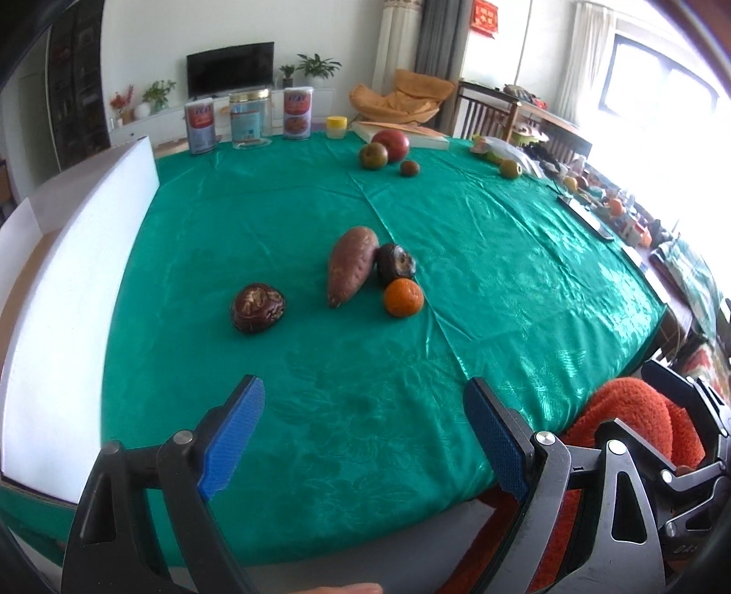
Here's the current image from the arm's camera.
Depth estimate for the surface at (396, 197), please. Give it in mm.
approx. 367 millimetres
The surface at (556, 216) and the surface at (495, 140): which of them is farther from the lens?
the surface at (495, 140)
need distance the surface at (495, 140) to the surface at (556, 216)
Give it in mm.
approx. 301 millimetres
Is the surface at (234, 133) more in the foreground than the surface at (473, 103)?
yep
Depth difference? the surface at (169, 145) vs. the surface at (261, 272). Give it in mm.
approx. 1593 millimetres
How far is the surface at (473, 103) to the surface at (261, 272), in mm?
approx. 2462 millimetres
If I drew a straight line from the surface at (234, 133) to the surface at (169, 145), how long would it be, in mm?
approx. 2326 millimetres
